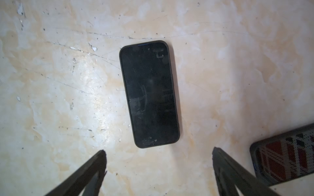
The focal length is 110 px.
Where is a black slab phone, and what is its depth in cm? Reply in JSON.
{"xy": [149, 95], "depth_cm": 17.3}
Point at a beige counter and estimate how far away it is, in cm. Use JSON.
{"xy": [50, 85], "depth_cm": 17.3}
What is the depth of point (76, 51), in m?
0.170
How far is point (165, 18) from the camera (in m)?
0.169
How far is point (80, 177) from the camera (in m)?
0.066
